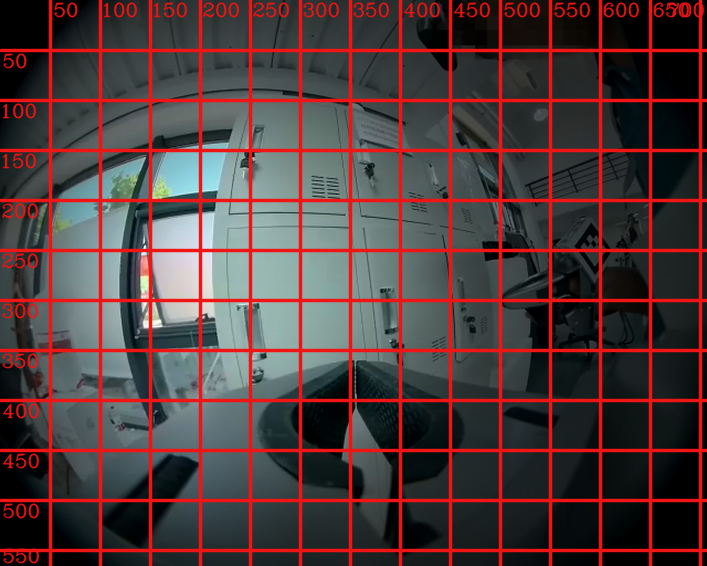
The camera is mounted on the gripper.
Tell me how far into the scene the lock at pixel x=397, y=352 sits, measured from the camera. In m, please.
0.386
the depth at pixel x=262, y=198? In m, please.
0.312
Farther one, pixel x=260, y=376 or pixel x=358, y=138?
pixel x=358, y=138
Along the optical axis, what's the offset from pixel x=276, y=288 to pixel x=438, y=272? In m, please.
0.173
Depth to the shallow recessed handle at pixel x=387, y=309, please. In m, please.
0.393
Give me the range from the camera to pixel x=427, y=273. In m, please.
0.459
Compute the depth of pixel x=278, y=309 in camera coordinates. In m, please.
0.306
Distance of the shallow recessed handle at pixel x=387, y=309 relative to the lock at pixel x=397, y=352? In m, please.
0.109
